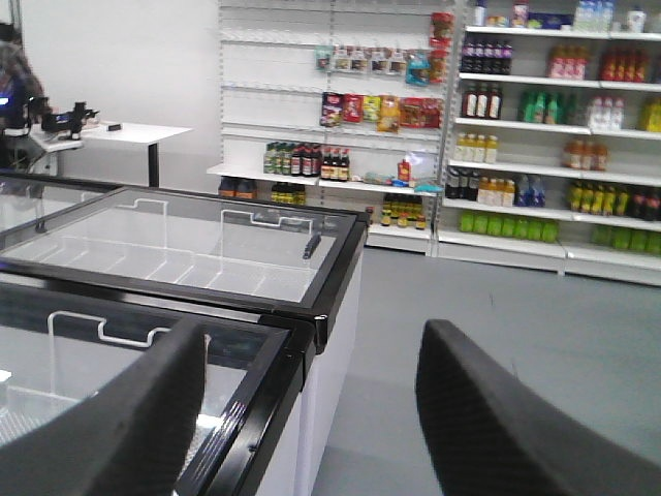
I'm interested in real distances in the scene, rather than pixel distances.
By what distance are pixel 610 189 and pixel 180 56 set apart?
3522 millimetres

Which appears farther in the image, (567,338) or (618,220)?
(618,220)

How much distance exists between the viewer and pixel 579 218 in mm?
3598

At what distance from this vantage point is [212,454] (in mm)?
638

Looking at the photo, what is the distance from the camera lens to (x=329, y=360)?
3.863 ft

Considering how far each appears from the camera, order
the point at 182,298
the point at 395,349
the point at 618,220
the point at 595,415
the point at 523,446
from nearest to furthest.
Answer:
the point at 523,446 → the point at 182,298 → the point at 595,415 → the point at 395,349 → the point at 618,220

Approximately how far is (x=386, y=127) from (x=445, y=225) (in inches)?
35.45

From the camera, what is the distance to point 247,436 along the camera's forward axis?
2.216 ft

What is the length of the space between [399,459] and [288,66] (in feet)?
10.256

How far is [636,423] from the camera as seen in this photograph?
212.2 cm

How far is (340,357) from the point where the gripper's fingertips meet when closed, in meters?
1.371

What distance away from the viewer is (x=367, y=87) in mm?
3995

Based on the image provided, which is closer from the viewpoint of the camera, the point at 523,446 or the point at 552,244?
the point at 523,446

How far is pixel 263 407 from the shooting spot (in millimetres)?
733

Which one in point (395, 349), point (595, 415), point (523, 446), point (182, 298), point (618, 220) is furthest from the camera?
point (618, 220)

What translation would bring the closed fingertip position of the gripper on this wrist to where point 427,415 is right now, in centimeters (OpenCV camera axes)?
(2.4, 1.2, -0.6)

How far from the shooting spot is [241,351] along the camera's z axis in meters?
0.875

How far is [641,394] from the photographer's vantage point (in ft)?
7.633

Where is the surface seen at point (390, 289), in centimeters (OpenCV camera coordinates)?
(46.0, 40.5, 323.7)

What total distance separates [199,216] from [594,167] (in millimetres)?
3124

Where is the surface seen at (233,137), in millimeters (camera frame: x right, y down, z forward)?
(-716, -747, 4316)

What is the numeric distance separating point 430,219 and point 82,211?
2908 millimetres

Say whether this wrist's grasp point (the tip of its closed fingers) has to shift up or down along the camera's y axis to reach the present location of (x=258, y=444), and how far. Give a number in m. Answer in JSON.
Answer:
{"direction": "down", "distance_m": 0.253}

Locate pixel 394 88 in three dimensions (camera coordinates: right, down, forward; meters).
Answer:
(0.585, -1.069, 3.955)

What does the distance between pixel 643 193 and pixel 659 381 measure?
1.669 metres

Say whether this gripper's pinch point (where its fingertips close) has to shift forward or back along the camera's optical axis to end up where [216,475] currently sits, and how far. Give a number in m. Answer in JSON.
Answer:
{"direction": "forward", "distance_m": 0.486}

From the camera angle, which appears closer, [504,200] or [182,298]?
[182,298]
